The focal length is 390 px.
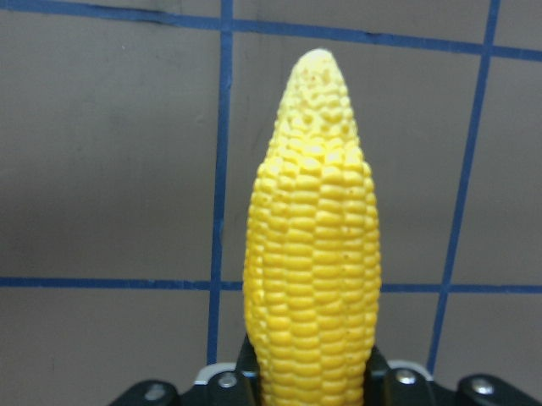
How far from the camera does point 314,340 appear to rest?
111 mm

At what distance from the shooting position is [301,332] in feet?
0.37

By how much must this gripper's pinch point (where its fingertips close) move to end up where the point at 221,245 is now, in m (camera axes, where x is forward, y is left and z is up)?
(0.209, 0.062, 0.017)

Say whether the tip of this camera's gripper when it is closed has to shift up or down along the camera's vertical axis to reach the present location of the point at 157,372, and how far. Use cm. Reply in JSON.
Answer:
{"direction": "down", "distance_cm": 11.2}

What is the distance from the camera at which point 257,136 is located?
352mm

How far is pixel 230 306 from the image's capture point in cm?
38.4

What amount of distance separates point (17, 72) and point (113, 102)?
0.08 meters

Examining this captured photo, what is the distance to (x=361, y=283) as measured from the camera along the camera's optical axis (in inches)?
4.45

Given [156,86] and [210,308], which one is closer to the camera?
[156,86]

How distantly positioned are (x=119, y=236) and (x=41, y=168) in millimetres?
87

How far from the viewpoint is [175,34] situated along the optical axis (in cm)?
32.6

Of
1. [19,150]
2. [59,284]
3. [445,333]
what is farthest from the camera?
[445,333]

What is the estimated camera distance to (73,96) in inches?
12.87

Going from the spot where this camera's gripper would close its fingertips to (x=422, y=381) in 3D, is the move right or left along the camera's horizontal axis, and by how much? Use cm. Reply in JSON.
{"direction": "right", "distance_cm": 3.0}

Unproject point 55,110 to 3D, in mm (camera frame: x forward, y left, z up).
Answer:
(328, 184, 77)

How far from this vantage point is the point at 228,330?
0.39 m

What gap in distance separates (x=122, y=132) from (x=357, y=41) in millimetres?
220

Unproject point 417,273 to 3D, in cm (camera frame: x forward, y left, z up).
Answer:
(39.9, -14.5, -7.3)

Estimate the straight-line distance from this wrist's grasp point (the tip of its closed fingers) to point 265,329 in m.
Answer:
0.05

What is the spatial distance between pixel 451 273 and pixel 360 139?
17.2 centimetres

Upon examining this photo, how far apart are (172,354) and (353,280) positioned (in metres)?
0.33

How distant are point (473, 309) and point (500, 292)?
0.03 metres

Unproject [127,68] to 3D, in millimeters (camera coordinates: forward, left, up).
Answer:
(327, 123, 112)

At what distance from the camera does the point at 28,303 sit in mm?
361

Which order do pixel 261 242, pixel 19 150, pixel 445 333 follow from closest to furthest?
pixel 261 242, pixel 19 150, pixel 445 333

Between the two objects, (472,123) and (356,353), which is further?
(472,123)

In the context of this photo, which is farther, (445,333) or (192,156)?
(445,333)
